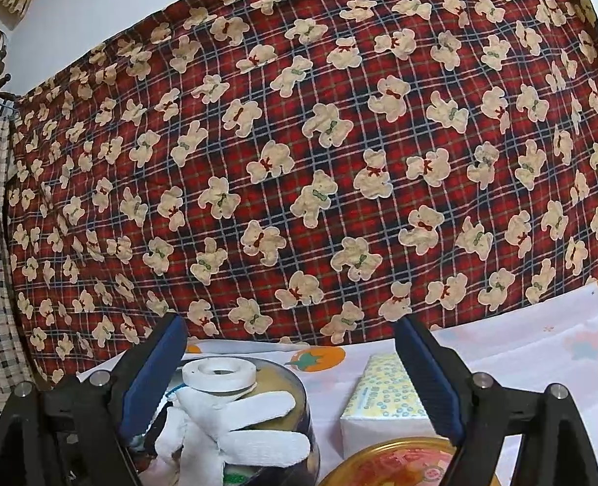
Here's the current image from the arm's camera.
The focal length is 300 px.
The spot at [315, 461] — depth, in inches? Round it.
8

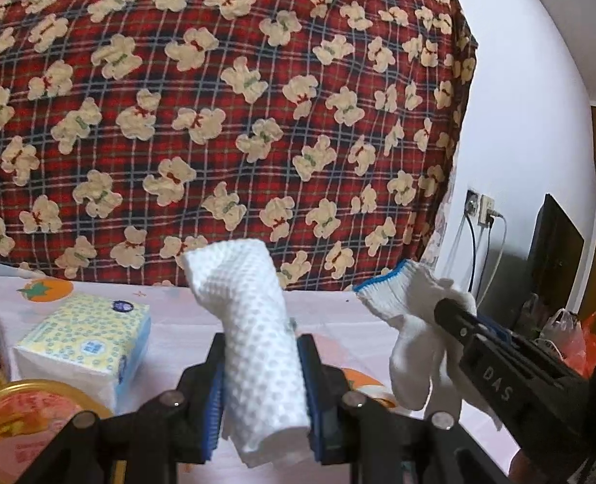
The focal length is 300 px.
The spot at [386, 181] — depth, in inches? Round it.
23

